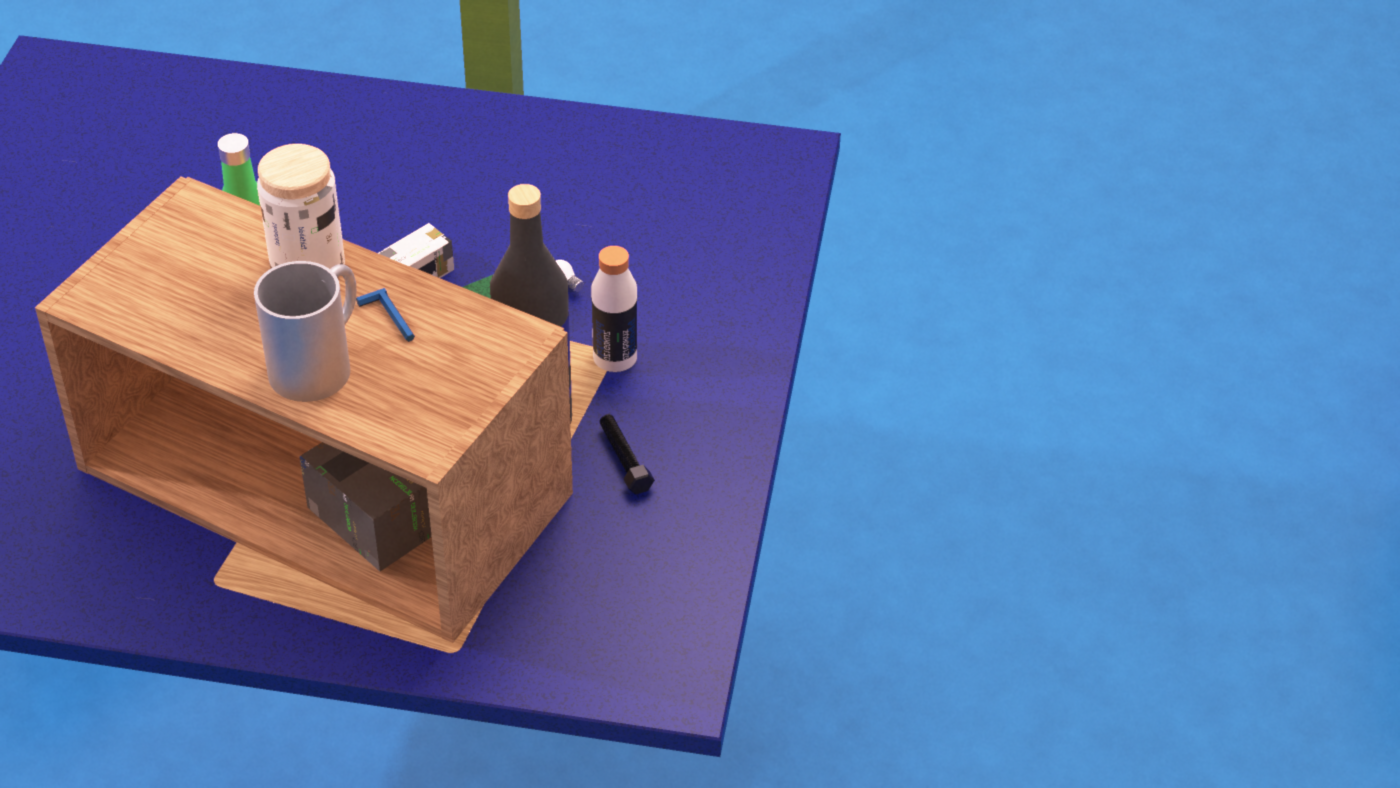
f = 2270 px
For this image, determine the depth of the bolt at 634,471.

Approx. 2.26 metres

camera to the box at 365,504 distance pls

Approx. 2.14 metres

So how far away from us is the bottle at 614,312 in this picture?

Approx. 2.33 metres

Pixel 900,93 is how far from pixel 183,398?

Approx. 2.17 metres

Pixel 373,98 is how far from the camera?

Approx. 2.70 metres

